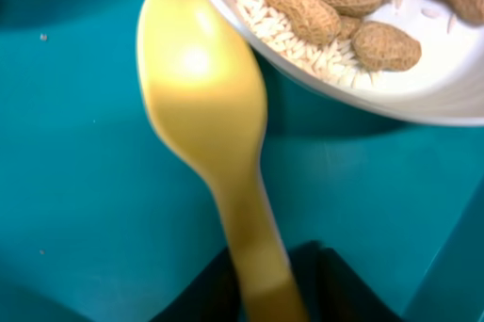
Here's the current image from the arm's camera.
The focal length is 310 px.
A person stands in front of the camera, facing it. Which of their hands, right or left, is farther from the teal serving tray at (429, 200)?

right

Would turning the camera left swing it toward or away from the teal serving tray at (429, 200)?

away from

